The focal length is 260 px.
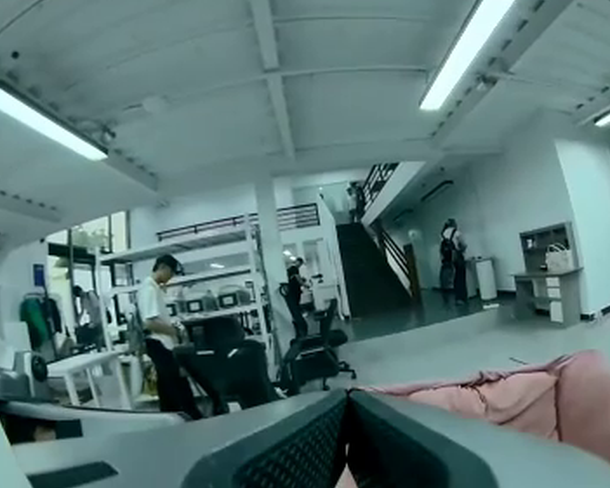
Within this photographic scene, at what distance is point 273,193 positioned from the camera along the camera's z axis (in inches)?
130.13

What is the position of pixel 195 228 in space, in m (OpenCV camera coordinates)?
(-1.799, -0.265, 4.257)

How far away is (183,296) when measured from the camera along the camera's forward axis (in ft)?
9.21

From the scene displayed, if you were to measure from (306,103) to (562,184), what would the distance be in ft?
10.60

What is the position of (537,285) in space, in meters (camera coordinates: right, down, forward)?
(3.142, 0.536, 2.691)

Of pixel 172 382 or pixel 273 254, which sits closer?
pixel 172 382

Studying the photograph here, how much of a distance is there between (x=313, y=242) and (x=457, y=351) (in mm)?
2581

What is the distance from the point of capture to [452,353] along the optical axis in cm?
257.4

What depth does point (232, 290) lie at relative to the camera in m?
2.88

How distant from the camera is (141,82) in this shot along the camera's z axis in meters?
1.80

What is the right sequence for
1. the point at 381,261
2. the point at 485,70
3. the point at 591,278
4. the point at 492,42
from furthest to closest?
the point at 381,261
the point at 591,278
the point at 485,70
the point at 492,42

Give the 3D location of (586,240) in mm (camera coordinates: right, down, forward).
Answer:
(3406, -108, 2119)

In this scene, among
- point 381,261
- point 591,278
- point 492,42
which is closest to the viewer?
point 492,42

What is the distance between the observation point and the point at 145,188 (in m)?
3.09

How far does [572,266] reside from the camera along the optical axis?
2166 millimetres

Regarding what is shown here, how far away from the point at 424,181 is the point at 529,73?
2549mm

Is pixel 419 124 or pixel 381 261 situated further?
pixel 381 261

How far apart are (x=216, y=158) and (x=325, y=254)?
6.739ft

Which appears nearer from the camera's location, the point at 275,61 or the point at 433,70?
the point at 275,61

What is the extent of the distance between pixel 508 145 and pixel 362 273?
3.03m

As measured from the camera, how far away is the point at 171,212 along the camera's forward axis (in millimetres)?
4356

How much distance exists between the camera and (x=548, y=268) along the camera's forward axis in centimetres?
249.2

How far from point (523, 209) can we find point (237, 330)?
3976 millimetres
